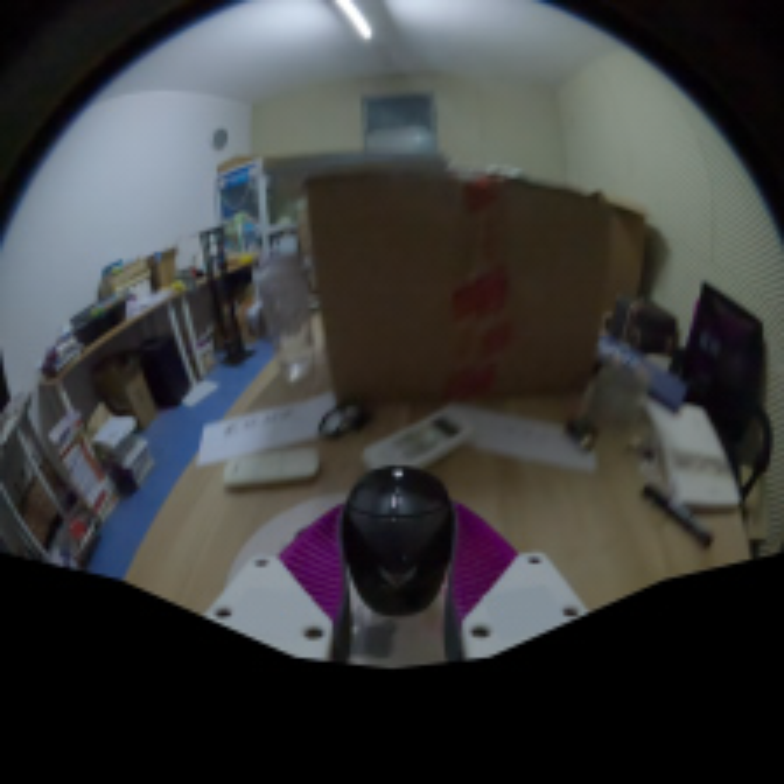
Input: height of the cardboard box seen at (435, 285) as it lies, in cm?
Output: 30.2 cm
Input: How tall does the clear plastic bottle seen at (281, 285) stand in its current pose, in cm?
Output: 21.3 cm
